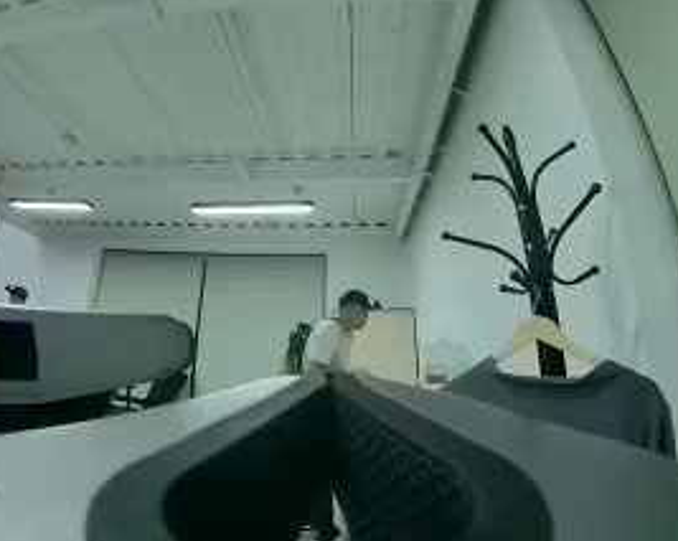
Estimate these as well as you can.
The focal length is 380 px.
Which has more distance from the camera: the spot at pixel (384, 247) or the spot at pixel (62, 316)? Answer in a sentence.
Ranking the spot at pixel (62, 316) and the spot at pixel (384, 247) by depth, the farther comes out as the spot at pixel (384, 247).
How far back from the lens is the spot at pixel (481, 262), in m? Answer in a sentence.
The camera sees the spot at pixel (481, 262) at a depth of 2.03 m.
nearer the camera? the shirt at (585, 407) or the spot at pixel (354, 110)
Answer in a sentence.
Measured from the camera, the closer of the shirt at (585, 407) and the spot at pixel (354, 110) is the shirt at (585, 407).
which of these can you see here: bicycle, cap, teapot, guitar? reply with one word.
cap
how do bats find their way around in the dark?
most bats use echolocation, making calls and listening for the echoes.
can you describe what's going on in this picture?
it's an indoor room with white walls, a ribbed white ceiling and long strip lights. a person in a cap and a light top stands in the background, while a dark garment hangs near a black coat rack on the right. the gripper's jaws fill the bottom of the view.
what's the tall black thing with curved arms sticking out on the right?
it's a coat rack.
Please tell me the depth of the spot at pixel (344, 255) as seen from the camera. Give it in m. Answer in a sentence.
Measured from the camera, the spot at pixel (344, 255) is 4.82 m away.
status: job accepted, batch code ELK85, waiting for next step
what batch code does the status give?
batch code ELK85
